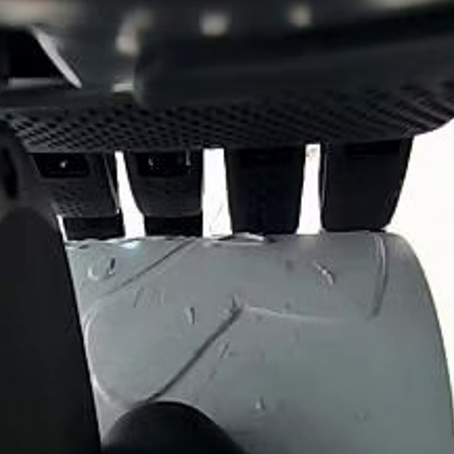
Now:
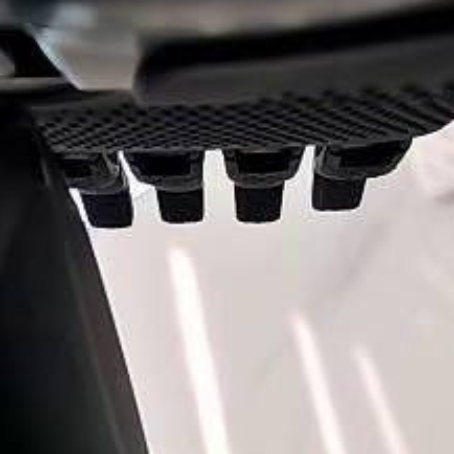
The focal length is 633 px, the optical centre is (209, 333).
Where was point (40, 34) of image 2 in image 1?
on the gripper
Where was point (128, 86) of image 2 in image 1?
on the gripper
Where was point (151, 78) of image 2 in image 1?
on the gripper
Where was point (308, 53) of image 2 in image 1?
on the gripper
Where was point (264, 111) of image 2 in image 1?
on the gripper
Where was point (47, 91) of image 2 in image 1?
on the gripper
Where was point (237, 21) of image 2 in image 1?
on the gripper
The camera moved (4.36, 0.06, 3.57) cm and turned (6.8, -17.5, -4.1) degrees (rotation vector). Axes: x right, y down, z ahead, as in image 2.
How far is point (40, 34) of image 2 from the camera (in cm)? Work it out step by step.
Same point in image 1: it moves with the camera, so can't triangulate
Estimated depth ≈ 5.3 cm
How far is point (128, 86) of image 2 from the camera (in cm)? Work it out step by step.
Same point in image 1: it moves with the camera, so can't triangulate
Estimated depth ≈ 6.2 cm
